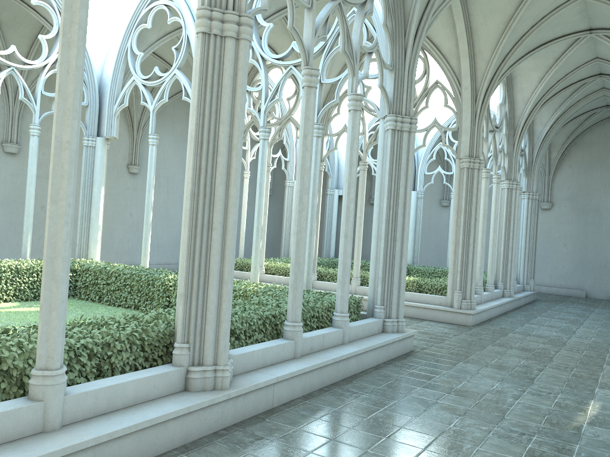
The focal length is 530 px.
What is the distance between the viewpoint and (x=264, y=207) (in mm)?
16486

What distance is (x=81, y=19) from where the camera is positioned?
3960 millimetres

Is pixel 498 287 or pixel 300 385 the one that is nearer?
pixel 300 385

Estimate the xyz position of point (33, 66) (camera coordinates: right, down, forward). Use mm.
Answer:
(-6298, -3767, 12261)

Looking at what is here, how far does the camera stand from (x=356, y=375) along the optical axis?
24.3ft

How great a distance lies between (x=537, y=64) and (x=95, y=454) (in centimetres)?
1562

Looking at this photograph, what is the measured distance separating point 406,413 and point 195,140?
12.3ft

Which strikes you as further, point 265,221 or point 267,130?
point 265,221

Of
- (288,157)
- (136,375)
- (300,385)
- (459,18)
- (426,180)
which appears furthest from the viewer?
(426,180)

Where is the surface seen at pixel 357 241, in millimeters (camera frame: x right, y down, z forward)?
(1464, 372, 14672)

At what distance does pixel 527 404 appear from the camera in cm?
656

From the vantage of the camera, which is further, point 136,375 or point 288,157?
point 288,157

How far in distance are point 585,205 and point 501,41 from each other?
45.0 ft

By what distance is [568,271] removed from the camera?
76.2 ft

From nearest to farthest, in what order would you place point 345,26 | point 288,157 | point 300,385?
point 300,385
point 345,26
point 288,157

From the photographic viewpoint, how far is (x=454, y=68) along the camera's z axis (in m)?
13.0

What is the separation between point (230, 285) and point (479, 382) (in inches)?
168

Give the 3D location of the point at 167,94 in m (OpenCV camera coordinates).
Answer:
(-3.23, -3.15, 12.39)

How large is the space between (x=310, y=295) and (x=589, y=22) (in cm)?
1060

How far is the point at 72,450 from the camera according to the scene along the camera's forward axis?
3.69 m

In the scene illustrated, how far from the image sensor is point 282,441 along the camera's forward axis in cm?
489

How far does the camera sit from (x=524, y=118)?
16480 mm

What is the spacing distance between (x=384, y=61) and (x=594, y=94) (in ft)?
44.8
